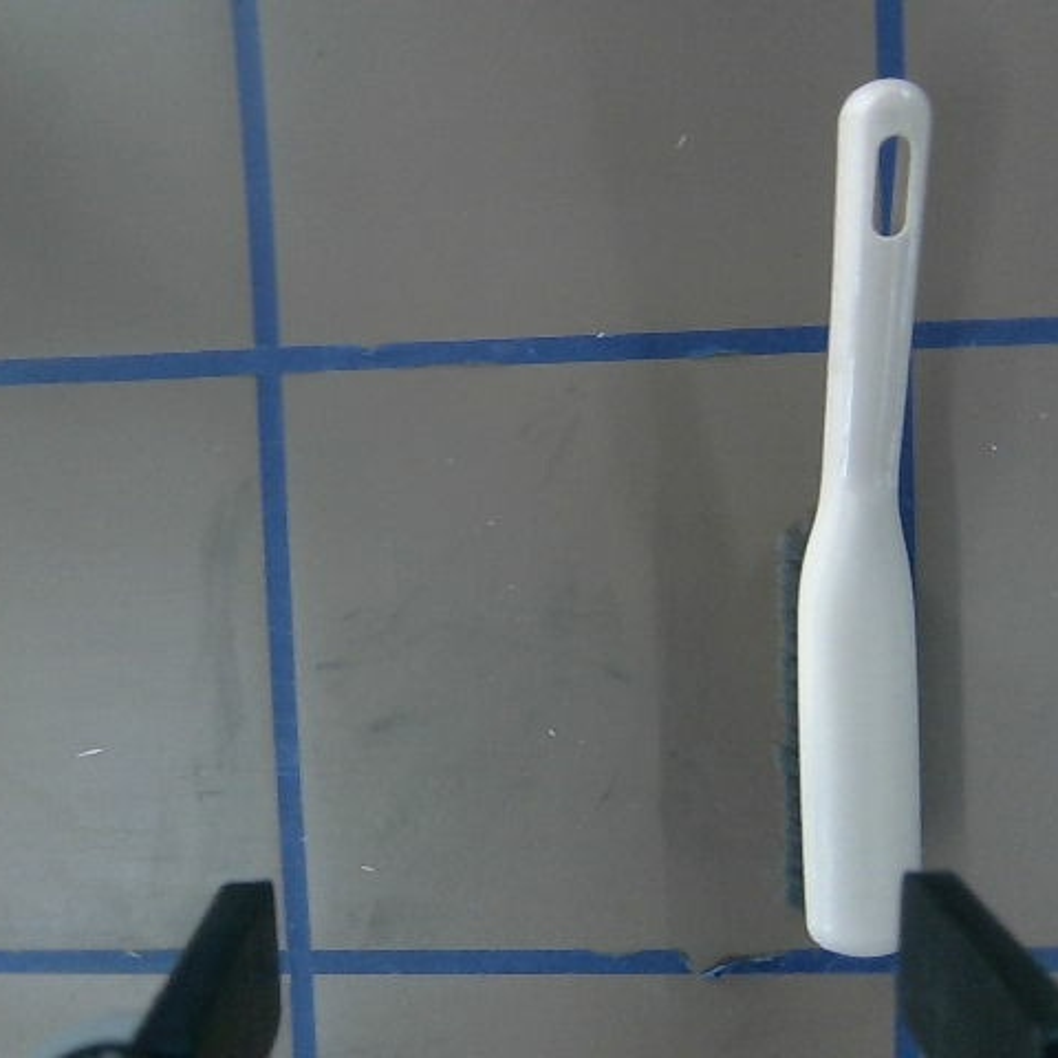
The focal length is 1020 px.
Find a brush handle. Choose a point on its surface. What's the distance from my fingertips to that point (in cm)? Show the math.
Where the fingertips would meet: at (583, 900), depth ≈ 16.0 cm
Brush handle: at (858, 688), depth ≈ 33.0 cm
Forward = object depth − fingertip depth = 33.0 − 16.0 = 17.0 cm
Right of the fingertips ≈ 10.2 cm
Down from the fingertips ≈ -0.7 cm
Distance = √(forward² + right² + down²) = √(17.0² + 10.2² + (-0.7)²) = 19.8 cm
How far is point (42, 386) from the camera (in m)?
0.398
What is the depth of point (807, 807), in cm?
33.9
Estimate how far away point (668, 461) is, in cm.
38.4
